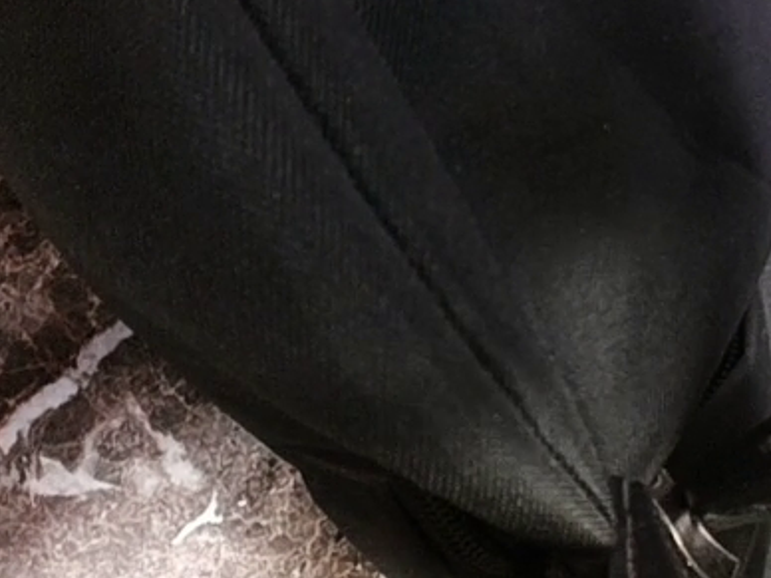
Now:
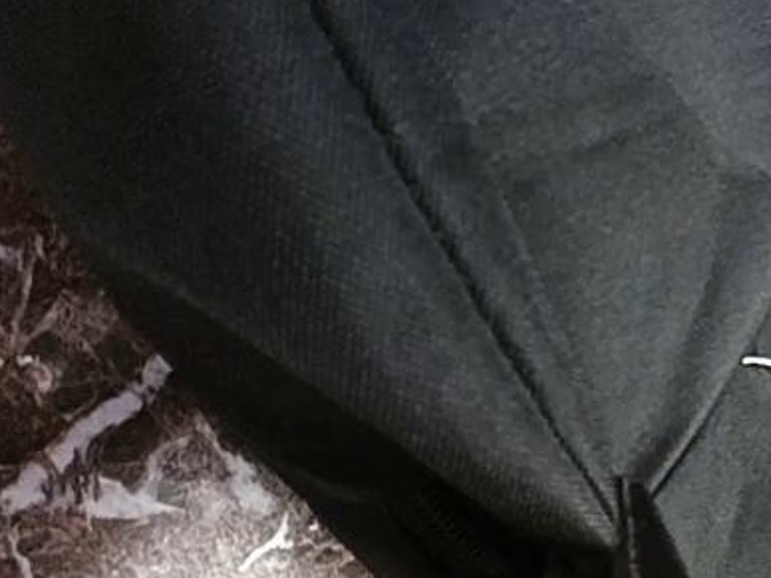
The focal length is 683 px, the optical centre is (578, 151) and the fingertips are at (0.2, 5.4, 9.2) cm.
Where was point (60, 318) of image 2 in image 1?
[0, 310]
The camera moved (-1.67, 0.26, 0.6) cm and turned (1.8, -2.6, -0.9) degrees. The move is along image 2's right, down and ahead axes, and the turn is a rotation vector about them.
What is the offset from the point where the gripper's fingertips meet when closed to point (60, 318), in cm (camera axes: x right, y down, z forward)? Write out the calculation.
In image 1: (0, 310)
Lens distortion: too large to triangulate
Depth ≈ 10.3 cm
Right of the camera ≈ -10.0 cm
Down from the camera ≈ 3.2 cm
Offset = (right, down, depth) − fingertips = (-10.0, 3.2, 10.3) − (0.2, 5.4, 9.2) = (-10.2, -2.2, 1.1) cm
Between the fingers? no
